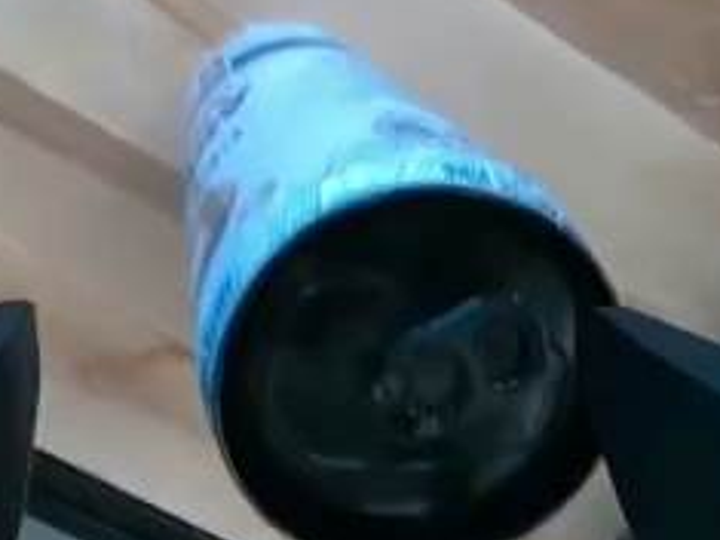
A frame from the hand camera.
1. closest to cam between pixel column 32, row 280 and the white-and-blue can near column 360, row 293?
The white-and-blue can near column 360, row 293 is in front.
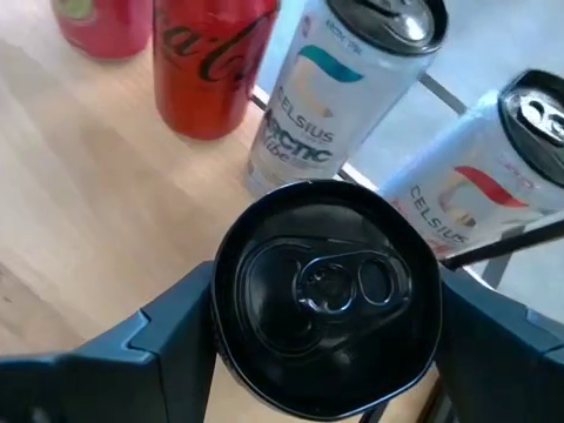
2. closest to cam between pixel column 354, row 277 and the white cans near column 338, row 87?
Pixel column 354, row 277 is in front.
